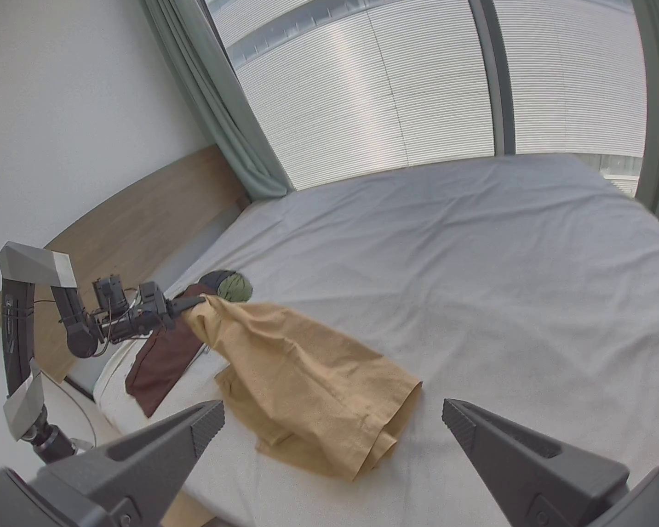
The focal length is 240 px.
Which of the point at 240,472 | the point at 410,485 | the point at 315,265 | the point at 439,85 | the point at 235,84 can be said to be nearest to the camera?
the point at 410,485

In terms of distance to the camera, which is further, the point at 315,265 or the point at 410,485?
the point at 315,265

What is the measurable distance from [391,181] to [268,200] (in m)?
0.774

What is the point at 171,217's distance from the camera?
42.74 inches

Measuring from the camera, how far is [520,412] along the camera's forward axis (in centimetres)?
23.2

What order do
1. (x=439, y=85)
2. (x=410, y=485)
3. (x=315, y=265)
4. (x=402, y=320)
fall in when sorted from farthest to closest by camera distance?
1. (x=439, y=85)
2. (x=315, y=265)
3. (x=402, y=320)
4. (x=410, y=485)

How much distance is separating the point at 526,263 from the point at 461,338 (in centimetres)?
25.9

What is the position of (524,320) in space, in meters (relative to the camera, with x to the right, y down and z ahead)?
(0.344, 0.094, 0.339)

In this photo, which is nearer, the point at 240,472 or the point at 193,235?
the point at 240,472

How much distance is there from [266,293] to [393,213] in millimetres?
503

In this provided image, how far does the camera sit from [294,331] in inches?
16.27

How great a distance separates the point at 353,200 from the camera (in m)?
1.042

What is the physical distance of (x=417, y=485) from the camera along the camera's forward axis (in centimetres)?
21.7

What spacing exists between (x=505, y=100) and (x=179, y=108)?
5.938 feet

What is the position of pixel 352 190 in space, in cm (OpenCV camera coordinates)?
(11.3, -35.6, 114.4)

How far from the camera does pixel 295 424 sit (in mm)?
273

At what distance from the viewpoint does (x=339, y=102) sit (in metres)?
1.187

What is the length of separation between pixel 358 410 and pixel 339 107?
1409 millimetres

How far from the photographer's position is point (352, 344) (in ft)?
1.224

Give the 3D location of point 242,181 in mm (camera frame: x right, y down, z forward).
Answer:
(-552, -529, 1441)

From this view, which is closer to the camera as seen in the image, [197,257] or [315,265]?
[315,265]

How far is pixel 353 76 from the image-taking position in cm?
108.8

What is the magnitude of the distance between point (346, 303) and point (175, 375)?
484 millimetres
